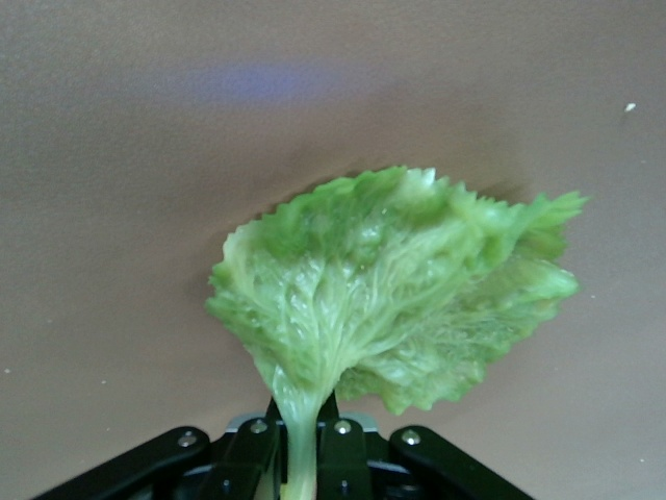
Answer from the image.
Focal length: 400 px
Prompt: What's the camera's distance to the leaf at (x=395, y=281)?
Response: 120 millimetres.

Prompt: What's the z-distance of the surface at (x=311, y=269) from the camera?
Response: 120 millimetres.

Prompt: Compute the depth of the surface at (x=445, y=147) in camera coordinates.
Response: 112 millimetres.

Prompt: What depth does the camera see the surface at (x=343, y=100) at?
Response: 101 millimetres.

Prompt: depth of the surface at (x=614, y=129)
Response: 116 millimetres.

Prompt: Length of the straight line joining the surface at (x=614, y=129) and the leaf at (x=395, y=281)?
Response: 77 millimetres.

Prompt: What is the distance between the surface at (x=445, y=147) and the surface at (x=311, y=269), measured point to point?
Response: 52 millimetres.

